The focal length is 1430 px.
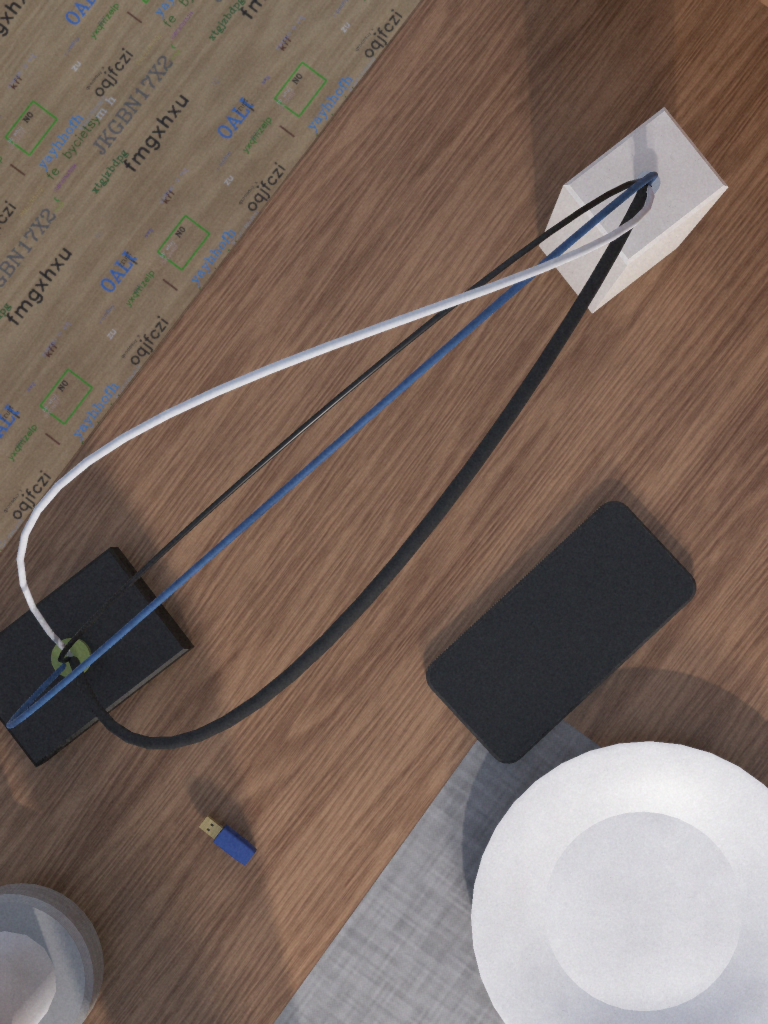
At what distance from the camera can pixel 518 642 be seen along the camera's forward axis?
0.844 meters

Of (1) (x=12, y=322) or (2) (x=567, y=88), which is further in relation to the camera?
(1) (x=12, y=322)

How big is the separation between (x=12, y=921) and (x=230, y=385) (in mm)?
432

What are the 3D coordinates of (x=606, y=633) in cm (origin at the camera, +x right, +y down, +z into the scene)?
(13.1, 7.2, 84.4)

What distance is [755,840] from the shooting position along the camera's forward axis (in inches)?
32.82

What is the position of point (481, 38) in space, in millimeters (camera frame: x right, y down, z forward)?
(59, -287, 866)

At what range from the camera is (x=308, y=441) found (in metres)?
0.859

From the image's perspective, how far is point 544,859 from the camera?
841 millimetres

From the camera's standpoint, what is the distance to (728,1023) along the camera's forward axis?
2.722 feet

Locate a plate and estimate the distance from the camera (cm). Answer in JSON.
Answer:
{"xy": [628, 893], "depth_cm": 84.2}

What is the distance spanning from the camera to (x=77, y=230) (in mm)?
1556

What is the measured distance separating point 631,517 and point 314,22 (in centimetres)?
92.0

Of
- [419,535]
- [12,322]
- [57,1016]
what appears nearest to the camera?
[419,535]

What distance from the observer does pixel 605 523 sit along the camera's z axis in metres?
0.846

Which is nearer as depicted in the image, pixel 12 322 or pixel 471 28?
pixel 471 28

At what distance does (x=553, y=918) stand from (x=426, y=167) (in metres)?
0.454

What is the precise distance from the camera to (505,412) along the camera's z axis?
555mm

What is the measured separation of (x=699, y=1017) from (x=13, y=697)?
1.449ft
